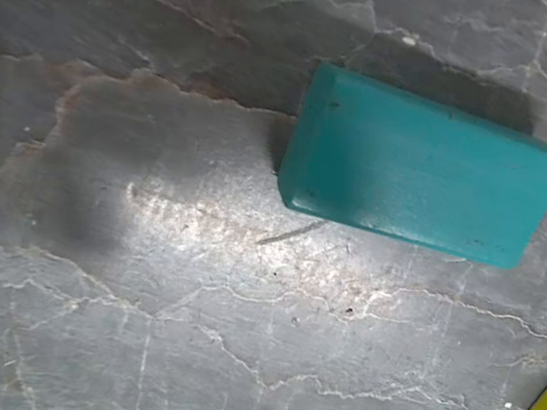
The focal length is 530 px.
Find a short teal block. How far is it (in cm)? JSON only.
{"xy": [420, 167], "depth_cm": 11.6}
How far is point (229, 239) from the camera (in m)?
0.132
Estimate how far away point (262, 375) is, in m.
0.148
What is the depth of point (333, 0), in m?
0.115
